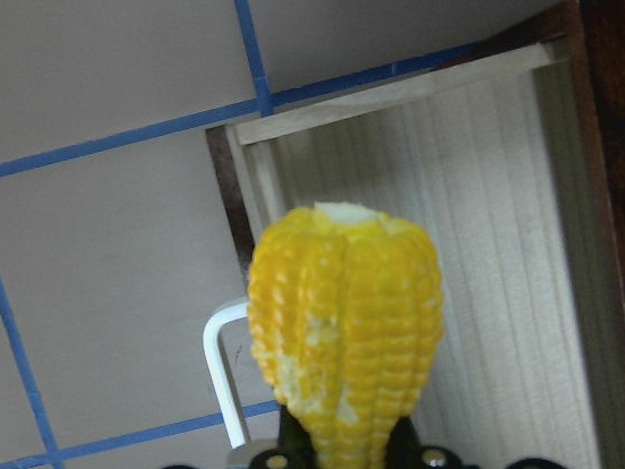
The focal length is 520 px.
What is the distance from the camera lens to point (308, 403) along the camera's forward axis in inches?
4.89

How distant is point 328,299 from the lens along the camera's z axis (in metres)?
0.12

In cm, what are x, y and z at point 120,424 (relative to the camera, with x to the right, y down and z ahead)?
(-16.1, 15.9, 43.8)

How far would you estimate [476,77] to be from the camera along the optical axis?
22.6cm

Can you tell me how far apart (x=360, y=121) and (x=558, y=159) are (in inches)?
4.25

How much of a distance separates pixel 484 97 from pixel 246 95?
0.612 ft

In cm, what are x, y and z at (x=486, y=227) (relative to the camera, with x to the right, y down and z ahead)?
(9.5, -0.4, 29.0)

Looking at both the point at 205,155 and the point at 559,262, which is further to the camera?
the point at 205,155

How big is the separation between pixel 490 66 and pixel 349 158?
0.09 m

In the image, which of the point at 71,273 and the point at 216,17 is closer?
the point at 216,17

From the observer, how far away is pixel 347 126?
28.0cm

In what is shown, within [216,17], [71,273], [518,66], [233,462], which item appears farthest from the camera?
[71,273]

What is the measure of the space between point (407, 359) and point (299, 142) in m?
0.18

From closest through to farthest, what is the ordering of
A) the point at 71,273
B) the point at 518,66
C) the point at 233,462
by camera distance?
the point at 233,462 → the point at 518,66 → the point at 71,273

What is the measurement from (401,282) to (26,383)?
0.42m

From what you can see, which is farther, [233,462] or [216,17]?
[216,17]

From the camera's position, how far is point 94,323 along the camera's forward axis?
1.387 ft

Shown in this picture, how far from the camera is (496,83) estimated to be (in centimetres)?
27.7

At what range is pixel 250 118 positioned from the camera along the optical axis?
399 millimetres

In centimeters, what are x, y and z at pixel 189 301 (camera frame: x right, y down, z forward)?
(-9.9, 5.4, 42.2)

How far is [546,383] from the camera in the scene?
307 mm

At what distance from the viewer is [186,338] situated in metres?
0.43

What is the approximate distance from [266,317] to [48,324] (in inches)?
14.25
